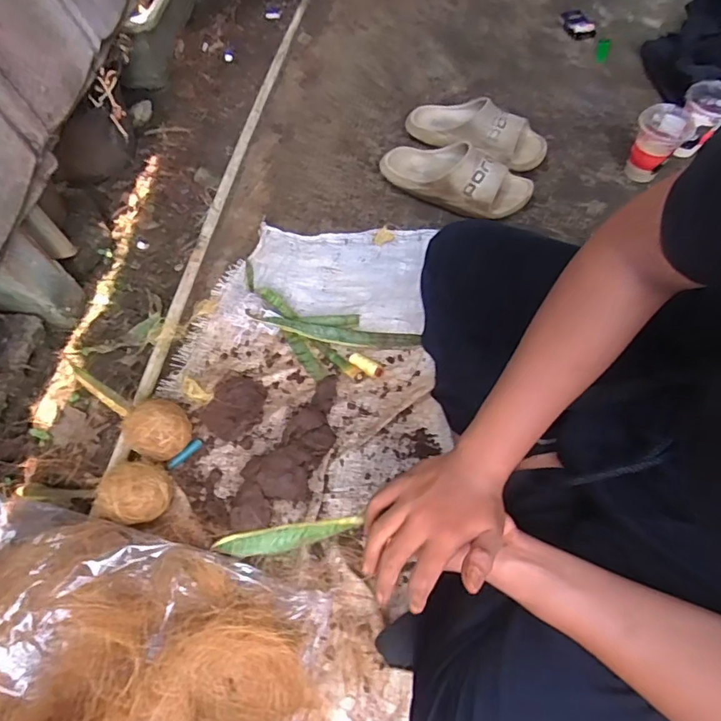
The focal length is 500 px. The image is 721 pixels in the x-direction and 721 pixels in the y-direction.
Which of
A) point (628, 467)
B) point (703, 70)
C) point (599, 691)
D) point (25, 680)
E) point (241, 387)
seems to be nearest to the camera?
point (599, 691)

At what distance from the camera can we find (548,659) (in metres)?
0.41

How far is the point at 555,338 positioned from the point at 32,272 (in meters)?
0.75

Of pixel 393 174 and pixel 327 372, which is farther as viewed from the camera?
pixel 393 174

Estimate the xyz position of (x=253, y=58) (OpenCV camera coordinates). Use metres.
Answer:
(-0.267, -0.758, 1.250)

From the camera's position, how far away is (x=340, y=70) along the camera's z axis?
1.22 meters

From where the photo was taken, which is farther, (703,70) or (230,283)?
(703,70)

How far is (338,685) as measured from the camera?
0.58m

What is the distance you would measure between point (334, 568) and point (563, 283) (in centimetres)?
44.7

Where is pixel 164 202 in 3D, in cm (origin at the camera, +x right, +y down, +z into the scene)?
(-39.2, -31.6, 99.4)

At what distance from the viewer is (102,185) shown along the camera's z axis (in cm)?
100.9

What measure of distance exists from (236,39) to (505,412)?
1260 mm

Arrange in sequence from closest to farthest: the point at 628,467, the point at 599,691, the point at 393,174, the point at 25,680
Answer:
the point at 599,691
the point at 628,467
the point at 25,680
the point at 393,174

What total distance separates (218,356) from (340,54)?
35.22 inches

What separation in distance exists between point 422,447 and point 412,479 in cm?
27.6

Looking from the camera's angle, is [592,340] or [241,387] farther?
[241,387]

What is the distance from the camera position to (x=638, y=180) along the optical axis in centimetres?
100.0

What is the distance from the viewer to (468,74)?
1211 millimetres

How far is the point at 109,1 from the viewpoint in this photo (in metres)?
0.74

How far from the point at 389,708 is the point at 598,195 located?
3.122ft

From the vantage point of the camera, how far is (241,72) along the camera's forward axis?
1214 millimetres

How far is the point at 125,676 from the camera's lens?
484 mm

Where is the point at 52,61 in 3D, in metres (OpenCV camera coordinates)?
(-0.403, -0.391, 0.651)
